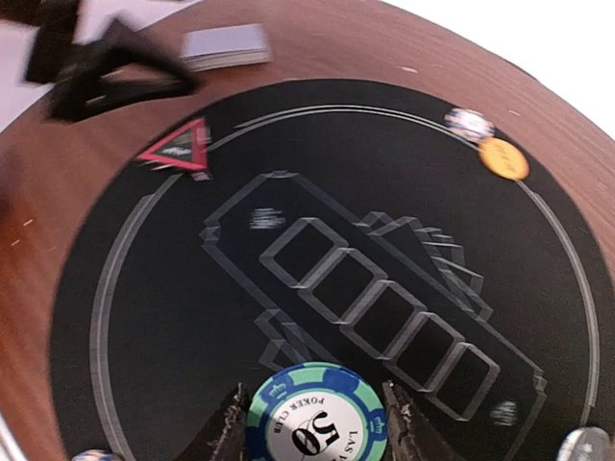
Operator: Which one is more distant from the lens: the spot at [249, 339] or the spot at [516, 43]? Tell me briefly.
Robot: I'd go with the spot at [516, 43].
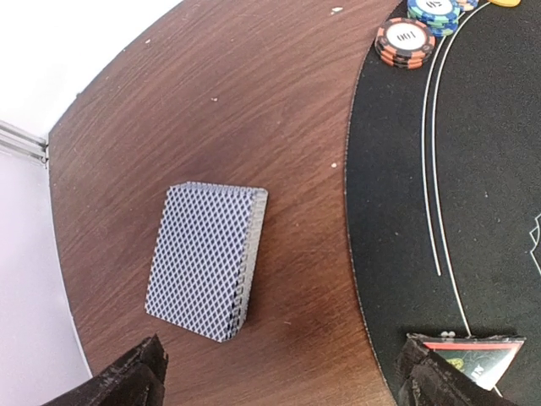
Operator: Which one is more distant from the lens: the spot at [437, 141] or the spot at [199, 340]? Tell me briefly.
Robot: I'd go with the spot at [199, 340].
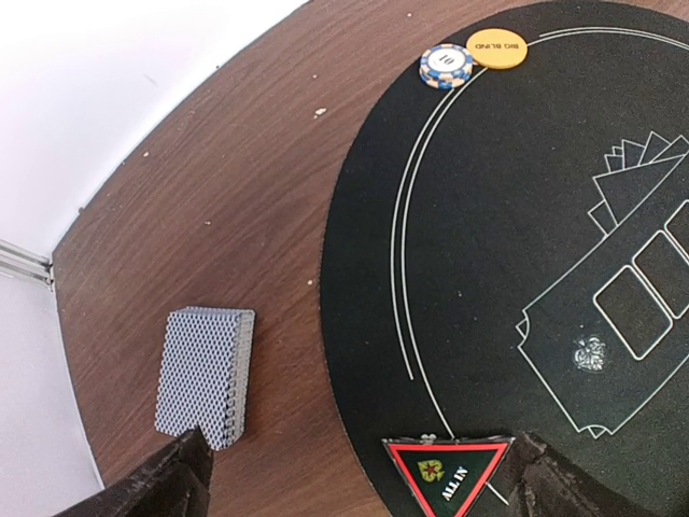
Operator: Which one is more distant from the lens: the spot at [362, 373] or the spot at [461, 471]? Tell me briefly.
Robot: I'd go with the spot at [362, 373].
